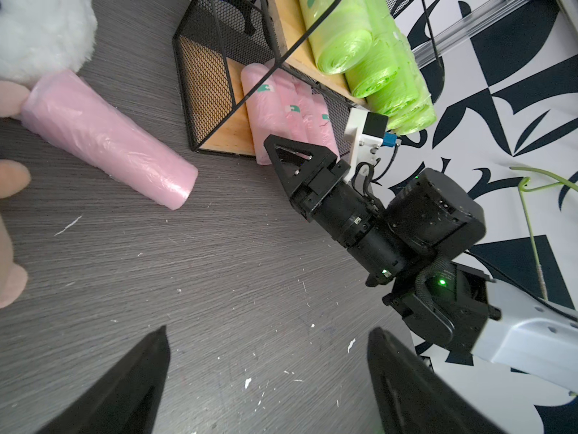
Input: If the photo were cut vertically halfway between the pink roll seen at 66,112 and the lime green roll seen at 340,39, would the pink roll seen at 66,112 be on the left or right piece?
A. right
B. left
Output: B. left
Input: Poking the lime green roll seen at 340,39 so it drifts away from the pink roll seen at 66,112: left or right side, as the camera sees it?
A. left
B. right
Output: A. left
